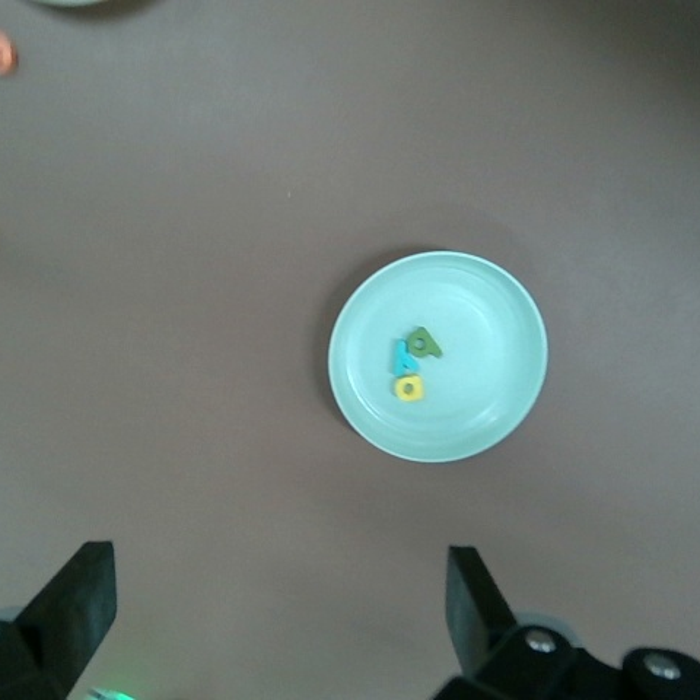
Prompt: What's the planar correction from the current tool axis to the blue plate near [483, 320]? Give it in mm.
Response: 163 millimetres right; 47 millimetres up.

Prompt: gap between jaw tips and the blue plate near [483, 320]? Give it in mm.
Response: 404 millimetres.

